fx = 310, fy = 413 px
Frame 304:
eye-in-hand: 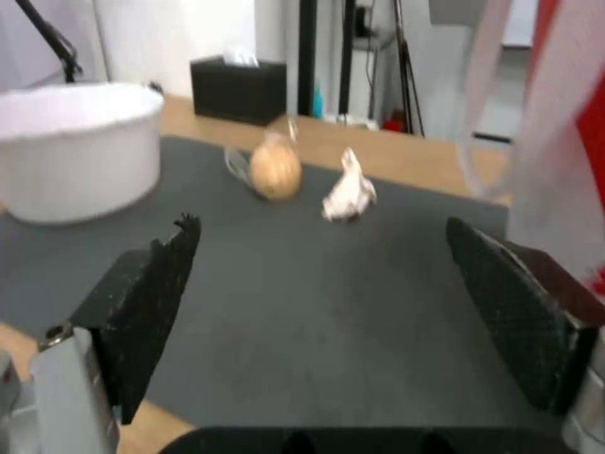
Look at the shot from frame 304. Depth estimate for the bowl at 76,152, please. 0.349 m
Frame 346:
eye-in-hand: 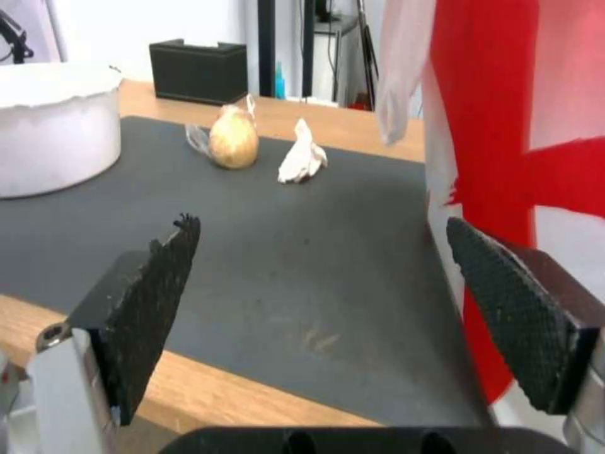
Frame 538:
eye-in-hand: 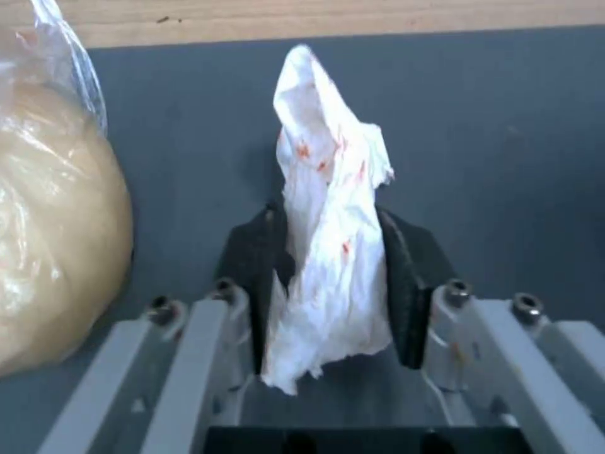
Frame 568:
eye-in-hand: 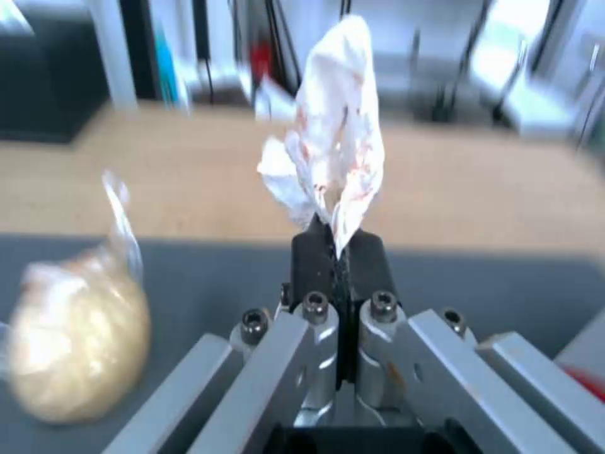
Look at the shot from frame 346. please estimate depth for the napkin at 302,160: 0.451 m
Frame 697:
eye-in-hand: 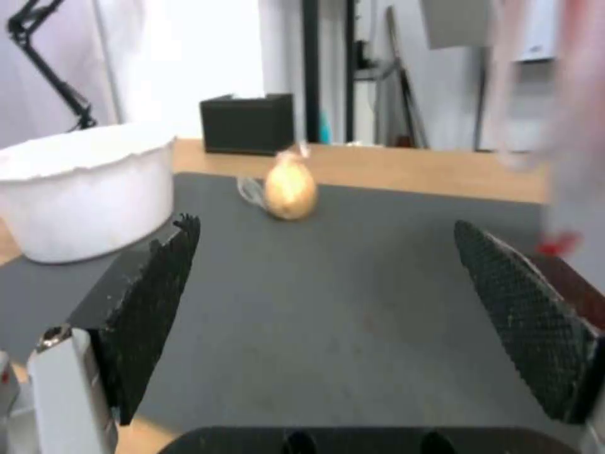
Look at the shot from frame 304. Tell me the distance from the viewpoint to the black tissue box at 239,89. 0.703 m
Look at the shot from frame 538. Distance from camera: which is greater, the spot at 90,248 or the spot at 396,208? the spot at 396,208
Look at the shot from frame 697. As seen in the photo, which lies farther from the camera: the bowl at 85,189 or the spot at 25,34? the spot at 25,34
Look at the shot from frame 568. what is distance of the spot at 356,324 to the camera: 0.102 m
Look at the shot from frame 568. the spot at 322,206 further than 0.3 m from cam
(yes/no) no
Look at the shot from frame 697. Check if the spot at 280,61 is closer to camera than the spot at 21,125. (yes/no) yes
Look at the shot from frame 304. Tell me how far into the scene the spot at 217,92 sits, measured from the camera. 0.724 m
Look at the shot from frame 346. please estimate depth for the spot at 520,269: 0.090 m
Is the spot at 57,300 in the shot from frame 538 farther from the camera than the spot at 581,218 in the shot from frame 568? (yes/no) no
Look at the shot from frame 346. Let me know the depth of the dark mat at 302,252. 0.347 m
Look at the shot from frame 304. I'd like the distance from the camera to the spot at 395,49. 2.512 m
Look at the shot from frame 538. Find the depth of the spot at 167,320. 0.083 m
